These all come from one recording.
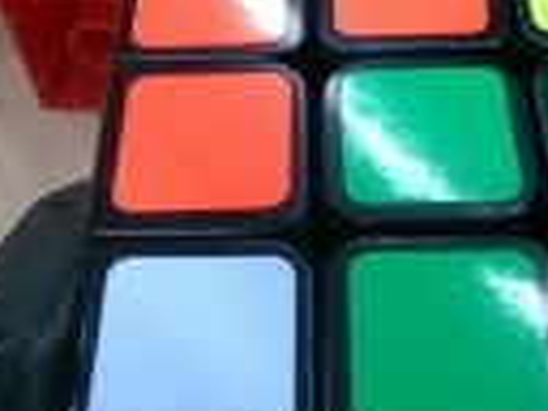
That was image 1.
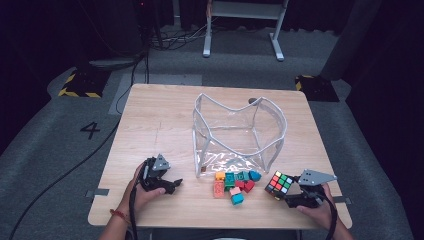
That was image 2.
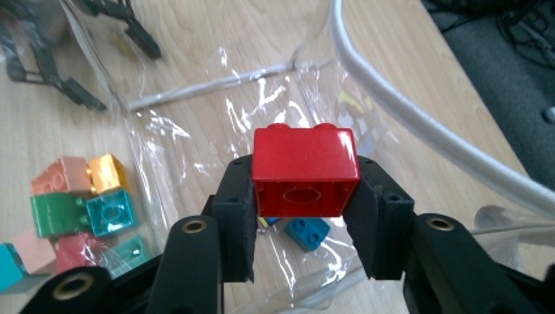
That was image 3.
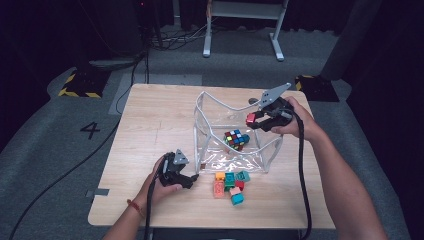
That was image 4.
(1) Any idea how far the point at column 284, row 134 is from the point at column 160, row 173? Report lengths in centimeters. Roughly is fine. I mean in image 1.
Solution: Around 1 centimeter.
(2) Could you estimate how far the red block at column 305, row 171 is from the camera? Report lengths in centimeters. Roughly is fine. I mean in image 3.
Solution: Roughly 9 centimeters from the viewpoint.
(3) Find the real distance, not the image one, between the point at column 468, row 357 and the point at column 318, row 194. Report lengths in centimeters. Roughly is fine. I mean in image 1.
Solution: I'd say 2 centimeters.
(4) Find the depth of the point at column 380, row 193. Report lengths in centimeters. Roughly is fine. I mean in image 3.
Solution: The camera is 8 centimeters from the point at column 380, row 193.
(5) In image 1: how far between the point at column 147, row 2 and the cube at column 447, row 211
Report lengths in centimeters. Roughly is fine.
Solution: About 4 centimeters apart.
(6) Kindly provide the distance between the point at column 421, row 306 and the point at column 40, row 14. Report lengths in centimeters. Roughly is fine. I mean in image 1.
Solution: Around 11 centimeters, point to point.
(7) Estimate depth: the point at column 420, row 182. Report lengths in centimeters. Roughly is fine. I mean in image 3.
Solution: Approximately 32 centimeters.
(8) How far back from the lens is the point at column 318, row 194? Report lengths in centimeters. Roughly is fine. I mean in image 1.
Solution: Somewhere near 7 centimeters.
